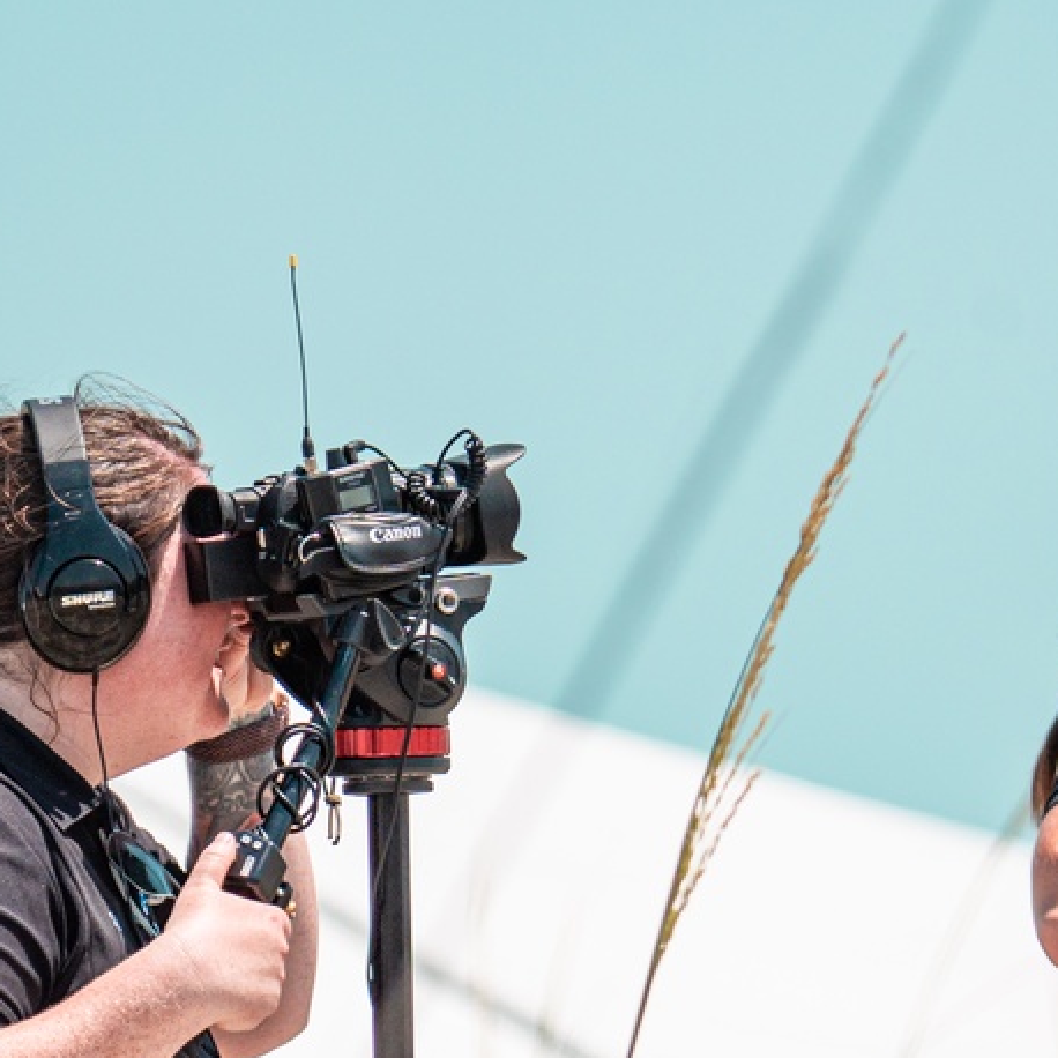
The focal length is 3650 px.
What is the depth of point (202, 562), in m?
3.011
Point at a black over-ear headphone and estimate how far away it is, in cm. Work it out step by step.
Location: (79, 557)
Edges: (54, 400), (95, 668)
Span in pixels = sqrt((95 - 54)**2 + (668 - 400)**2) = 271 px
Physical span ~ 21.6 cm
Distance from the camera = focal length * physical span / span in pixels = 3650 * 21.6 / 271 = 290.9 cm
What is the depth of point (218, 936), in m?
2.757
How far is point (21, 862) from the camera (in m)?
2.800
